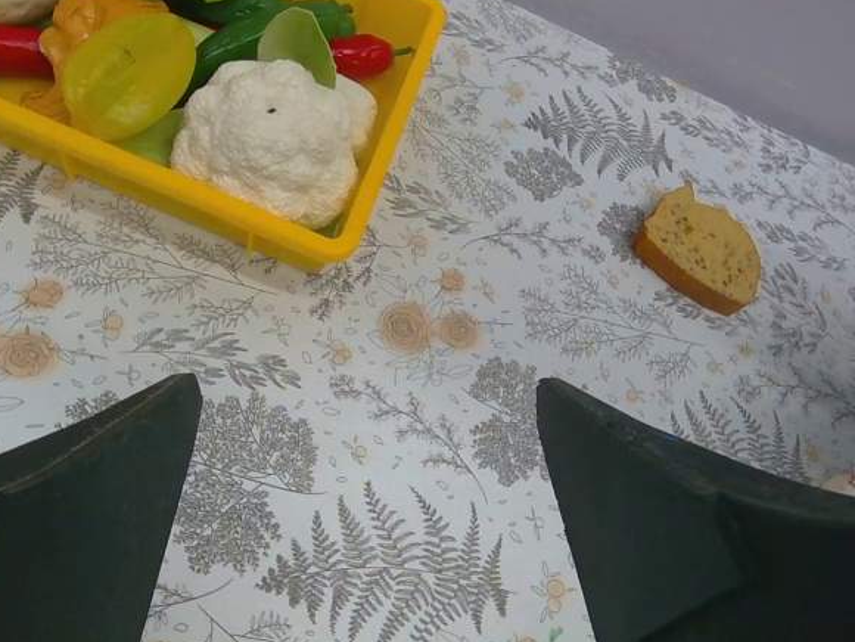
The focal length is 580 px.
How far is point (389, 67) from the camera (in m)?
0.464
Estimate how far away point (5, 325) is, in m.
0.341
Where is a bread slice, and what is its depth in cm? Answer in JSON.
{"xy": [689, 242], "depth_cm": 47.8}
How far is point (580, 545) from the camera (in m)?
0.120
